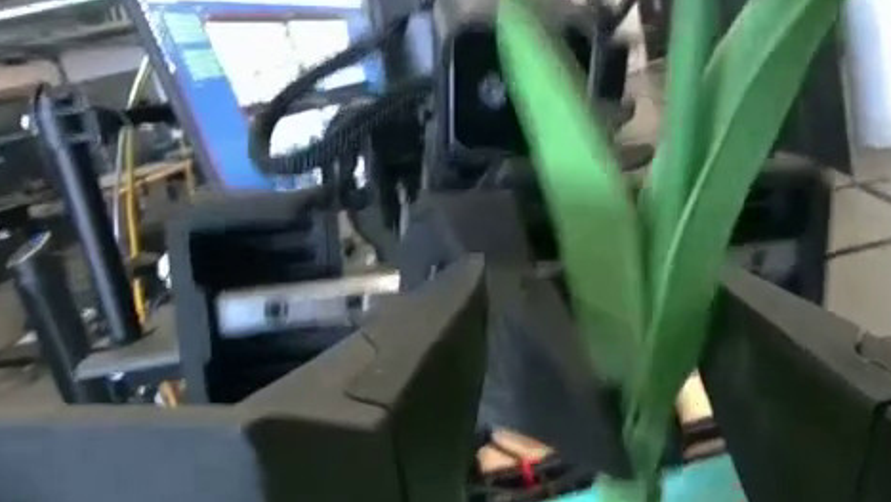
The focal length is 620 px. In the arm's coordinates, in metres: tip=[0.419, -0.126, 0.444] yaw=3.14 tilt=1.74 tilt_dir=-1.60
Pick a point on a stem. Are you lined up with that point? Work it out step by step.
Stem: at (655, 376)
Where the gripper would land if lowered vertically: (601, 328)
Error right in the image ≈ 0.007 m
Error up in the image ≈ -0.010 m
Image right, in the arm's axes = (cos(yaw), sin(yaw)) = (cos(3.14), sin(3.14)) = (-1.000, 0.002)
Image up, in the arm's axes = (-sin(yaw), cos(yaw)) = (-0.002, -1.000)
Move = error right × image right + error up × image up = 0.007 × (-1.000, 0.002) + (-0.010) × (-0.002, -1.000) = (-0.007, 0.010) m
Goal = tip + move = (0.419, -0.126) + (-0.007, 0.010) = (0.412, -0.116) m
Length of the move = √((-0.007)² + 0.010²) = 0.012 m
Lined up (within 0.02 m)? 0.012 < 0.02, so yes
